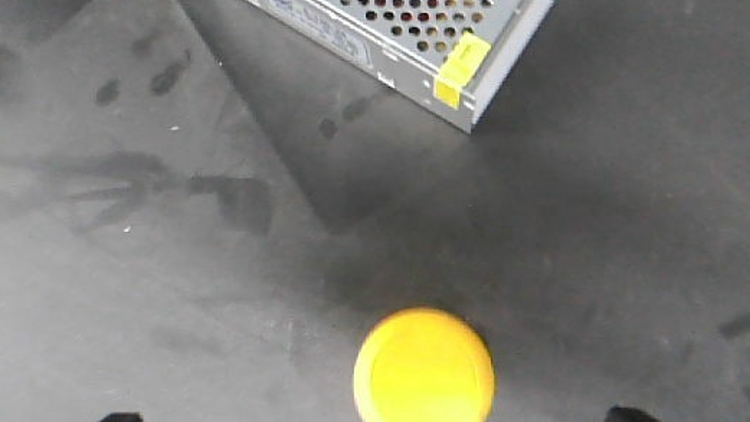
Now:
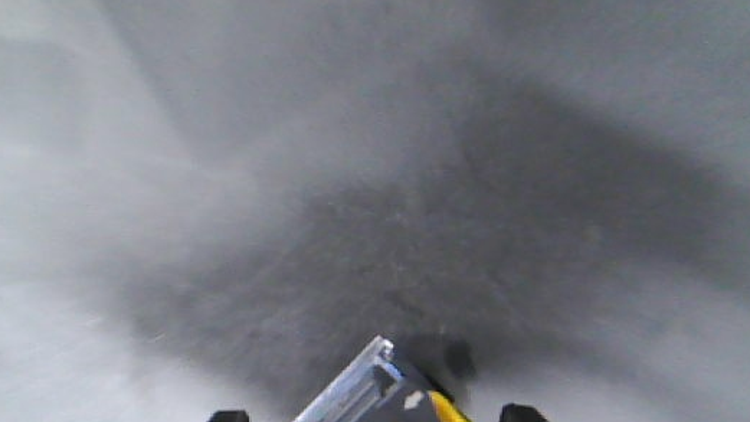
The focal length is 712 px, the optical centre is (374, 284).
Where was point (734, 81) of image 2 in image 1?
[616, 176]
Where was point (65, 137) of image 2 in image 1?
[257, 225]
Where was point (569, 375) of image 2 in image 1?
[542, 343]
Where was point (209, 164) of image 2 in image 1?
[334, 235]
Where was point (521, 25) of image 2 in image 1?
[498, 154]
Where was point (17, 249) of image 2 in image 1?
[230, 286]
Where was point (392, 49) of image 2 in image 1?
[430, 170]
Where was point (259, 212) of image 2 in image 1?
[361, 259]
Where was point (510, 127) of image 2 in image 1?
[496, 206]
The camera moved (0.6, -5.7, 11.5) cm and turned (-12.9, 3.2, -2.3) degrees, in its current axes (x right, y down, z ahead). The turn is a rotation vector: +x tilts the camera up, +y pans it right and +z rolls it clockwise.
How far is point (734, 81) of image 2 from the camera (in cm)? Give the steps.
In image 1: (616, 176)
Lens distortion: small
With the camera's turn undone = (616, 176) rotated by (12.9, -3.2, 2.3) degrees = (593, 17)
Disparity in x = 593 - 734 = -141 px
Pixels from centre = 593 - 374 = 219 px
Depth = (focal length · move right - pixels from centre · move ahead) / disparity = (712 · 0.6 - 219 · 11.5) / (-141) = (427.2 - 2518.5) / (-141) = -2091.3 / (-141) = 14.8 cm
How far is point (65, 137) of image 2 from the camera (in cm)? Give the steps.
In image 1: (257, 225)
Lens distortion: small
With the camera's turn undone = (257, 225) rotated by (12.9, -3.2, 2.3) degrees = (215, 50)
Disparity in x = 215 - 65 = 150 px
Pixels from centre = 215 - 374 = -159 px
Depth = (focal length · move right - pixels from centre · move ahead) / disparity = (712 · 0.6 - (-159) · 11.5) / 150 = (427.2 - (-1828.5)) / 150 = 2255.7 / 150 = 15.0 cm
